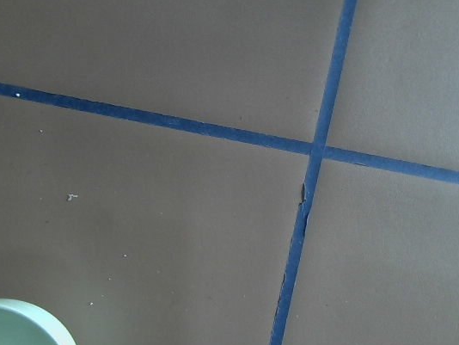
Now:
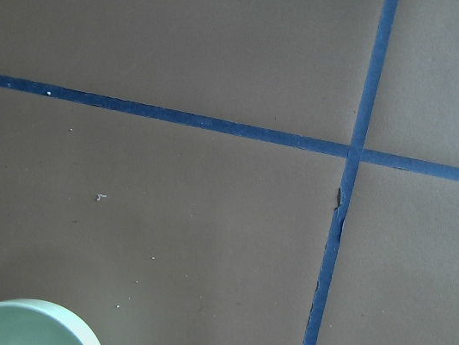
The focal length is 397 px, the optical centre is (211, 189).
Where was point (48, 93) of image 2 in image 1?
[17, 95]
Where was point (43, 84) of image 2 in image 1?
[12, 86]
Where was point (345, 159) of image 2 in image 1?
[308, 156]
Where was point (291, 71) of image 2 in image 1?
[256, 72]
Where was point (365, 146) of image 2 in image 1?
[327, 144]
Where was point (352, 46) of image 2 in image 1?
[313, 48]
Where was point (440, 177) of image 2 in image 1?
[398, 172]
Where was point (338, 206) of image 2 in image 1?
[302, 201]
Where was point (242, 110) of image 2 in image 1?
[209, 110]
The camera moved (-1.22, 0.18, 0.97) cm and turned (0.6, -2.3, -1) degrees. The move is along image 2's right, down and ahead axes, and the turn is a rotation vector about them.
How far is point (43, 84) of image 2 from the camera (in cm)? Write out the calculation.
In image 1: (12, 86)
Lens distortion: small
Corrected for the turn = (12, 86) rotated by (-0.6, 2.3, 1) degrees = (34, 89)
Shift in x = 34 - 43 = -9 px, too small to triangulate
Depth ≈ 32.8 cm
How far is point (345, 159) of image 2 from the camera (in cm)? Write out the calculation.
In image 1: (308, 156)
Lens distortion: small
Corrected for the turn = (308, 156) rotated by (-0.6, 2.3, 1) degrees = (326, 162)
Shift in x = 326 - 345 = -19 px
Pixels from centre = 326 - 211 = 115 px
Depth = (focal length · move right - pixels from centre · move ahead) / shift = (397 · (-1.22) - 115 · 0.97) / (-19) = (-484.34 - 111.55) / (-19) = -595.89 / (-19) = 31.4 cm
